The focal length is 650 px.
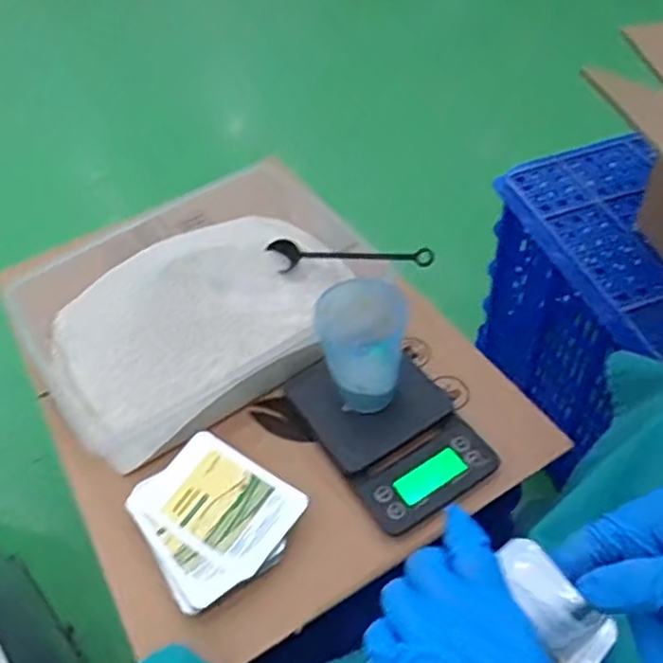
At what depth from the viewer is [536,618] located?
0.318 metres

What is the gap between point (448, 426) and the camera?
0.627 m

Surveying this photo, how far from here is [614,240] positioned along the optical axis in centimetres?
83.0

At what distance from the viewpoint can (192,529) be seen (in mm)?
569

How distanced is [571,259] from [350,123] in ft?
1.694

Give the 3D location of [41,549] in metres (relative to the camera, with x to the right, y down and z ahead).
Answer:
(-0.625, 0.470, 1.403)

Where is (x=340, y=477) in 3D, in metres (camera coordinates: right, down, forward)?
(0.008, 0.135, 0.601)

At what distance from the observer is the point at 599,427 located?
2.740ft

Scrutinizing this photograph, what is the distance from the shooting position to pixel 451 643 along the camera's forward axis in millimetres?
298

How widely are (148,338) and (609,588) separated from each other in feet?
1.671

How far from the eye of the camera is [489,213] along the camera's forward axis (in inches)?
45.01

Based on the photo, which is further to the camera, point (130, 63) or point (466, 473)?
point (130, 63)

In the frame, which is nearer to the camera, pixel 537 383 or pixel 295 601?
pixel 295 601

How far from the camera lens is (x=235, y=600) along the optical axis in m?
0.548

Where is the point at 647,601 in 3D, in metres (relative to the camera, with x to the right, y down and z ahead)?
(0.144, 0.124, 0.298)

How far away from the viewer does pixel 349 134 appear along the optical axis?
3.900 ft

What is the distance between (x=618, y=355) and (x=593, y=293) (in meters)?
0.165

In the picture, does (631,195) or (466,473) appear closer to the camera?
(466,473)

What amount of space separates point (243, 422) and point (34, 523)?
0.963 metres

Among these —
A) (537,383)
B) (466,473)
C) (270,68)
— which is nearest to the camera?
(466,473)

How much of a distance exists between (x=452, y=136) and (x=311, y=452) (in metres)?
0.625

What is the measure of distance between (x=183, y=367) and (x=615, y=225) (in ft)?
1.912

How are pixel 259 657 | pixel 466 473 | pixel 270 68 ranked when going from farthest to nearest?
pixel 270 68
pixel 466 473
pixel 259 657
